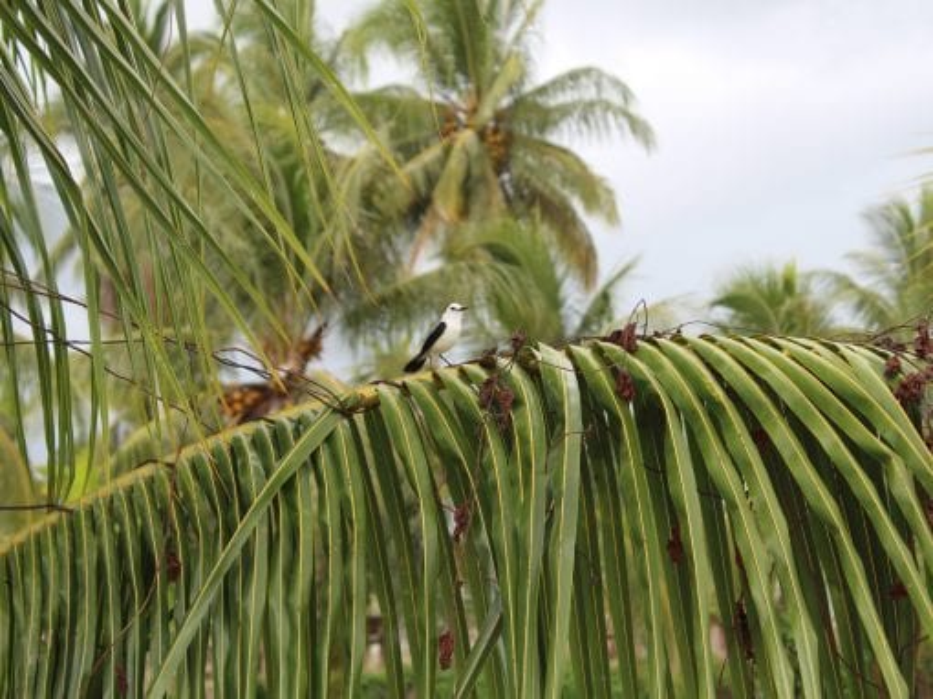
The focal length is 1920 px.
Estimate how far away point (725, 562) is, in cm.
202.6
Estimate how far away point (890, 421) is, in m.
1.99
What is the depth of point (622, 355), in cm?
203.8
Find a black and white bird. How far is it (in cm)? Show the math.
Location: (439, 337)
Opposite edges: (412, 370), (465, 306)
Size in pixels = sqrt((465 - 412)^2 + (370 - 306)^2) = 83 px
Actual size: about 13.0 cm
Distance = focal length * actual size / size in pixels = 1920 * 13.0 / 83 = 300.7 cm
